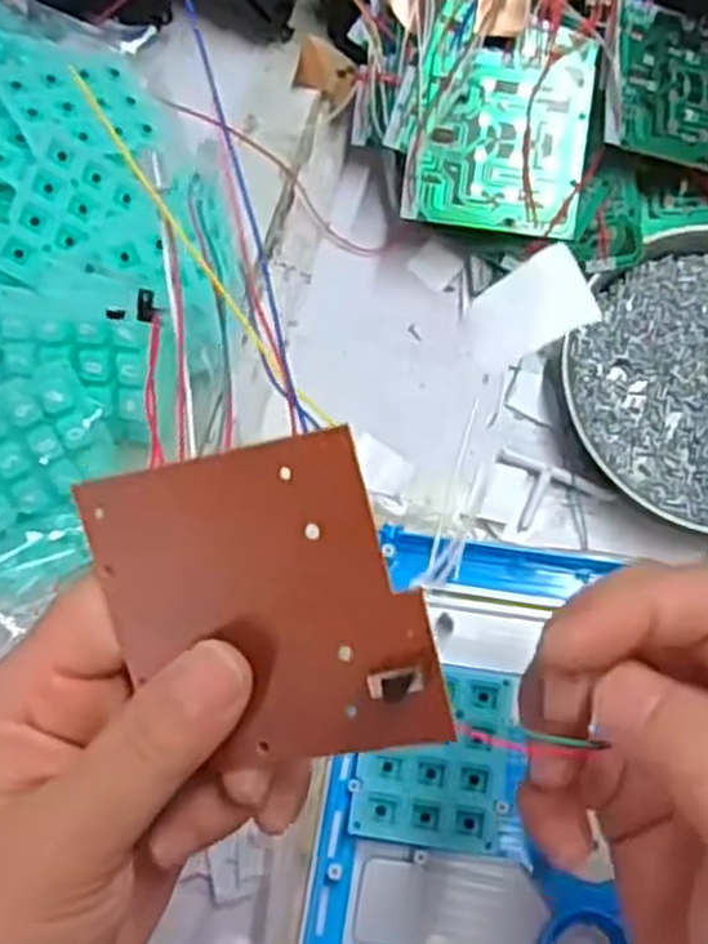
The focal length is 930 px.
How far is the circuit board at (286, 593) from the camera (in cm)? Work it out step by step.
Opposite edges: (224, 451), (303, 757)
Physical size ≈ 7.0 cm
Size in pixels = √((303 − 224)² + (757 − 451)²) = 316 px
Distance from the camera = focal length × physical size ÷ size in pixels = 930 × 7.0 ÷ 316 = 20.6 cm
